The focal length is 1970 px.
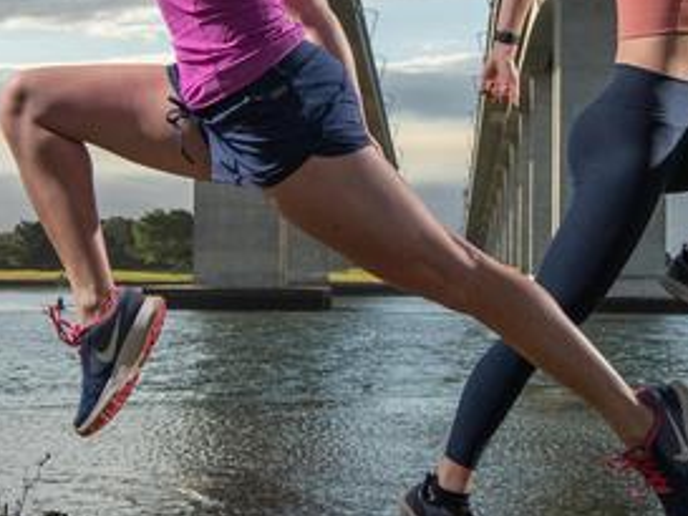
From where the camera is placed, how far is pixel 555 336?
11.0ft

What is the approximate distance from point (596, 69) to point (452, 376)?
438 inches

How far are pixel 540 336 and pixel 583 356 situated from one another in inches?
3.7

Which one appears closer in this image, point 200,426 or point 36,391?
point 200,426

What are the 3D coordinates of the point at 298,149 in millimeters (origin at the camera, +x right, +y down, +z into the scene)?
(-72, -172, 3129)

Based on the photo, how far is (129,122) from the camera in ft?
10.8

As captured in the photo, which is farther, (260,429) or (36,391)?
(36,391)

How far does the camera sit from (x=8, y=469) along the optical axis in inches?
1281

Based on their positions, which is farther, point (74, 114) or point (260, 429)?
point (260, 429)

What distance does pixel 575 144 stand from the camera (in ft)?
11.3

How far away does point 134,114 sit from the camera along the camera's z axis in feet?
10.8

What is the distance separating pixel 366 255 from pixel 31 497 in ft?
83.2

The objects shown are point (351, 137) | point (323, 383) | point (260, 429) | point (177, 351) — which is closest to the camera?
point (351, 137)

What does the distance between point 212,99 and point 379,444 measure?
1316 inches

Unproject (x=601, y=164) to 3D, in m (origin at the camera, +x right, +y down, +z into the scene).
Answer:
(0.44, -0.16, 3.42)

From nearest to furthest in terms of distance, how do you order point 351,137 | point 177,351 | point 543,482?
point 351,137 < point 543,482 < point 177,351

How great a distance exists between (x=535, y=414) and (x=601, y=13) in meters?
24.4

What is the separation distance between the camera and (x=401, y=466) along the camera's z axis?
106 feet

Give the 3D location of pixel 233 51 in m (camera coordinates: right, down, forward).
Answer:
(-0.18, -0.34, 3.18)

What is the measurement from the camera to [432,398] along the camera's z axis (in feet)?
163

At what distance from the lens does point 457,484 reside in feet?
11.8

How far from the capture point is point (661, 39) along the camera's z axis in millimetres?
3385

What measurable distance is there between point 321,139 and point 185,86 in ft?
0.87
